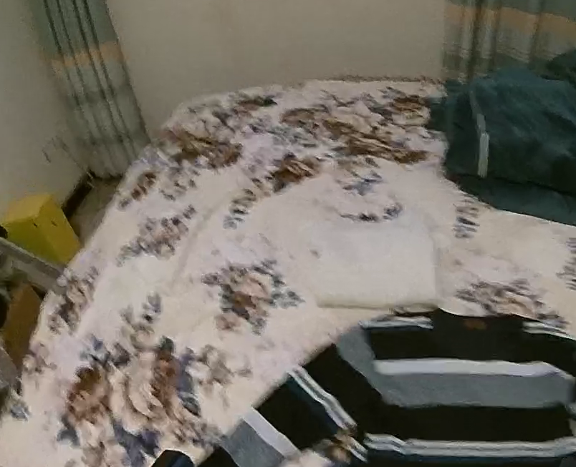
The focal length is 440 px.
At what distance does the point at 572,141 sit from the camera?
850mm

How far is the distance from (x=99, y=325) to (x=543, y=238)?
1037mm

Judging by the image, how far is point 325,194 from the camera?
108.9cm

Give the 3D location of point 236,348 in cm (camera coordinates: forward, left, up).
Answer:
(83.3, 10.4, -21.9)

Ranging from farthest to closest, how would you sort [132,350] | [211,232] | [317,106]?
[317,106]
[211,232]
[132,350]

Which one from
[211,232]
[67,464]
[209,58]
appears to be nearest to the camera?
[67,464]

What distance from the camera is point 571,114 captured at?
0.879m

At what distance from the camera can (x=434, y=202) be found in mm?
1008

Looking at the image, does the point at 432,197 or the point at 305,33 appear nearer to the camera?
the point at 432,197

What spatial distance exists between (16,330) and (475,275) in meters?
1.438

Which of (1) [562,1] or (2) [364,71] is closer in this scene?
(1) [562,1]

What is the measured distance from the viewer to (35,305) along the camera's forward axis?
140.1 centimetres

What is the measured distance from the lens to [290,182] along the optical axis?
1149 mm

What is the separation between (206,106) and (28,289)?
2.964 ft

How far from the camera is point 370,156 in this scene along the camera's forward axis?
1164mm

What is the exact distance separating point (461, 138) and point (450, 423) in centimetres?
67.4

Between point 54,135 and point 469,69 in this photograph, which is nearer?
point 469,69

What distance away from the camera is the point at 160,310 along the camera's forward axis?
3.062 ft

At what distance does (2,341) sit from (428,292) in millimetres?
1369

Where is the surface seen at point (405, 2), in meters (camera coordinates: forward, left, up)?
(1.408, -0.373, 0.864)

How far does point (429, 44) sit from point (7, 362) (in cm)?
186.1

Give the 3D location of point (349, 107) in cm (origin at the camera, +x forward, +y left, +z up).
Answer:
(134.7, -18.1, 40.3)

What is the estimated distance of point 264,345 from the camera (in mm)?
827
